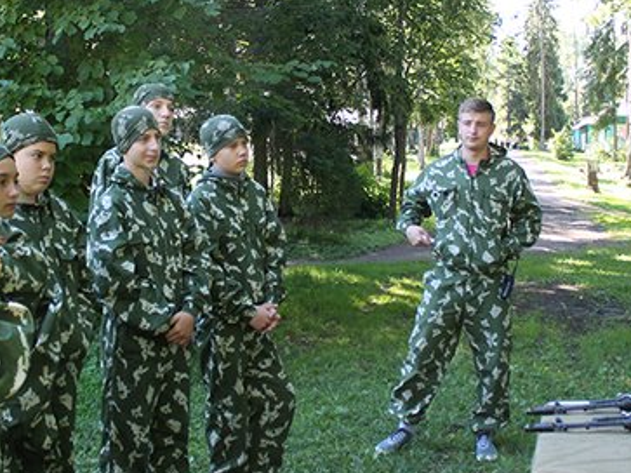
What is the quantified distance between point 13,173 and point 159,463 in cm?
173

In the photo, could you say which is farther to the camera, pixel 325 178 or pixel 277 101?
pixel 325 178

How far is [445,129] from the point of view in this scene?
56624mm

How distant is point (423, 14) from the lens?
14736mm

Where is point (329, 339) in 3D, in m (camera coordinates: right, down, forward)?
(0.14, 1.10, 10.78)

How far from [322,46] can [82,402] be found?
5.65m

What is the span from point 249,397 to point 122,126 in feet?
5.53

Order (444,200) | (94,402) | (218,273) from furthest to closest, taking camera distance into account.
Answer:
1. (94,402)
2. (444,200)
3. (218,273)

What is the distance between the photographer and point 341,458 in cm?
653

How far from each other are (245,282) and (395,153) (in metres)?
16.1

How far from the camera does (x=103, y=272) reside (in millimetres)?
4629

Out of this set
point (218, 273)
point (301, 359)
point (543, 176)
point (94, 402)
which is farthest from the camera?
point (543, 176)

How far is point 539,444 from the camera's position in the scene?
140 inches

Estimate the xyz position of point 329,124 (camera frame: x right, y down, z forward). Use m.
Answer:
(0.23, -1.87, 16.82)

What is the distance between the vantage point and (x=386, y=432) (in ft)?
23.5

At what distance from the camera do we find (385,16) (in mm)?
14703

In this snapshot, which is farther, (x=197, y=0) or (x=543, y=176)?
(x=543, y=176)

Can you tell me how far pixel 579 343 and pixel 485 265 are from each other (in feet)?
14.4

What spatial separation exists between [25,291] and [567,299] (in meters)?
10.5

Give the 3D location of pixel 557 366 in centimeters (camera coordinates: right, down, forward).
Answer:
(220, 118, 934)

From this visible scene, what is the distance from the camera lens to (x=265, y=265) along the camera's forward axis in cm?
560

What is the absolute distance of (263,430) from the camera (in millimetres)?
5484

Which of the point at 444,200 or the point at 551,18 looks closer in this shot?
the point at 444,200
